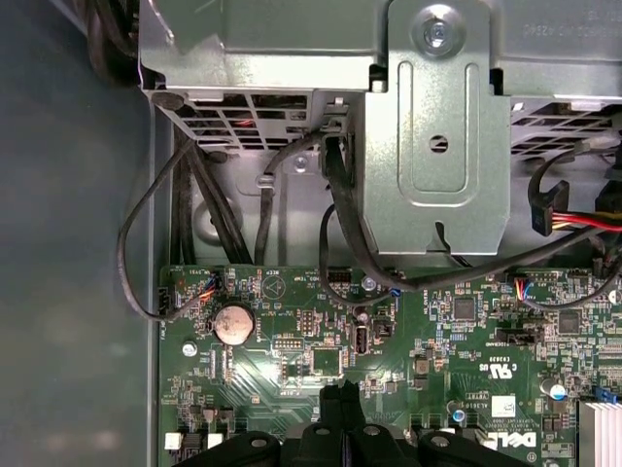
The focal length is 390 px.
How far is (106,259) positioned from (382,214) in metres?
0.110

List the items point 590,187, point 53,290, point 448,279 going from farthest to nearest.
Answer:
point 590,187, point 448,279, point 53,290

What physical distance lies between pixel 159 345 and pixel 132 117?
4.55 inches

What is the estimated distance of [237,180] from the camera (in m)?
0.223

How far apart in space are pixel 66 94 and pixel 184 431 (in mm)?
167

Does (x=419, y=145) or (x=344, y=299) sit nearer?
(x=419, y=145)

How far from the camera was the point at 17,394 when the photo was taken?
10.4 cm

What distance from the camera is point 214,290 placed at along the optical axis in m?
0.186

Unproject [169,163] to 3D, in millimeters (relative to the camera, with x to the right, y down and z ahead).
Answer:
(-67, -36, 184)

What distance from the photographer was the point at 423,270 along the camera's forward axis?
0.679ft

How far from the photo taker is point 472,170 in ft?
0.408

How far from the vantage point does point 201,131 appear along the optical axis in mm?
175

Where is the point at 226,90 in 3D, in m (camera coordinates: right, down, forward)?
(-0.027, -0.049, 0.127)

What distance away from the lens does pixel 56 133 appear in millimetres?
122

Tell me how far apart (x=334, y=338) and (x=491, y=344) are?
0.278 feet

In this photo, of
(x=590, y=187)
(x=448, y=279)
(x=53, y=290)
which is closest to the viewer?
(x=53, y=290)

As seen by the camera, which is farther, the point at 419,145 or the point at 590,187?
the point at 590,187

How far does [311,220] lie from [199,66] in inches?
4.38

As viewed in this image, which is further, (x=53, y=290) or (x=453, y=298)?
(x=453, y=298)

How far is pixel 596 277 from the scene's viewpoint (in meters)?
0.205

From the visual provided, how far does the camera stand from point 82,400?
0.136 meters

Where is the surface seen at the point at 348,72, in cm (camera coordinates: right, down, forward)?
(1.3, -5.4, 12.6)

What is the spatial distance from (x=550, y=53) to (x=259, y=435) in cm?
14.8
